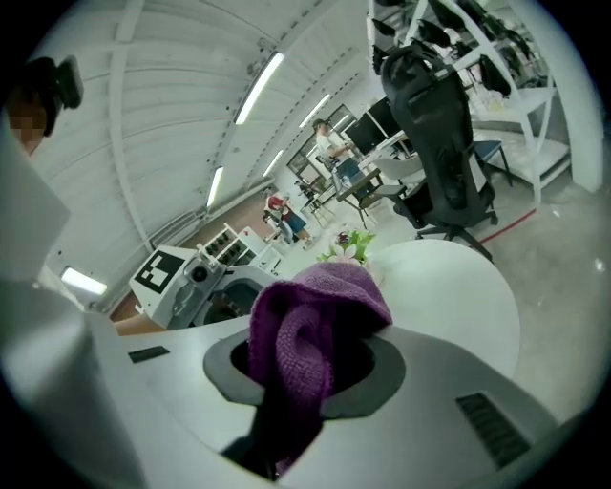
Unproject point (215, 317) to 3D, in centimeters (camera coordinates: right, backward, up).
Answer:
(-10.7, -14.0, -9.0)

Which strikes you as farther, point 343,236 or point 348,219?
point 348,219

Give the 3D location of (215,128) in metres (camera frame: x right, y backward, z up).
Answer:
(-1.651, -1.957, 1.998)

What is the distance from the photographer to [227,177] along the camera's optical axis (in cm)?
381.9

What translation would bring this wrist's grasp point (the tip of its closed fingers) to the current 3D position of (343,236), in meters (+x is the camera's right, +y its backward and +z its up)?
(0.096, -0.246, 0.061)

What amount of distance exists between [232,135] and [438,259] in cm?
336.8

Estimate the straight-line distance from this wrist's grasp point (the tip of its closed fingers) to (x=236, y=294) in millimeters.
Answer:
99

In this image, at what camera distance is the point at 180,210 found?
302.5cm

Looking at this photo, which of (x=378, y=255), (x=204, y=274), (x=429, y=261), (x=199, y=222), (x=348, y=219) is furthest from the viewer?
(x=199, y=222)

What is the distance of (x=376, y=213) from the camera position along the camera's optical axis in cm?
215.3

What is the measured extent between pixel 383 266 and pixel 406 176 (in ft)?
3.506

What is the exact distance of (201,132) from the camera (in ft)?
5.865

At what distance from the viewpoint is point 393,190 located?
2.236ft

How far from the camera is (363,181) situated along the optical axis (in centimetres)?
148.7

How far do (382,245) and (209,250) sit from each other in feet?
13.133

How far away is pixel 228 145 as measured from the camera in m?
2.430

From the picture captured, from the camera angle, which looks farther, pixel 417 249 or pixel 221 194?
pixel 221 194

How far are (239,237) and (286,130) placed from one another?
357.4cm

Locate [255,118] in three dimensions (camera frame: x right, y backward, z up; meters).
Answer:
(-1.152, -2.566, 2.684)

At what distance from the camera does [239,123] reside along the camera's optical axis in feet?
6.038

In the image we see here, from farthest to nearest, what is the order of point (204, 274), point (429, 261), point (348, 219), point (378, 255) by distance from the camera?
point (348, 219)
point (378, 255)
point (429, 261)
point (204, 274)

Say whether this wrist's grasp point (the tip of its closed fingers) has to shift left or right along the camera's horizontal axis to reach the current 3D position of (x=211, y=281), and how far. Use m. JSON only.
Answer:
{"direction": "left", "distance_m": 0.106}

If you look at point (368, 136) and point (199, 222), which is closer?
point (368, 136)

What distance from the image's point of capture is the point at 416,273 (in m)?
0.285

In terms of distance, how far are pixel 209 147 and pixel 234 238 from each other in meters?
2.556

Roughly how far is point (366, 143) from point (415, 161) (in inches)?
45.72

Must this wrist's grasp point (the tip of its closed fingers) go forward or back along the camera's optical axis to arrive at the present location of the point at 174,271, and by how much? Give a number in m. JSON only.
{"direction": "forward", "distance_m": 0.023}
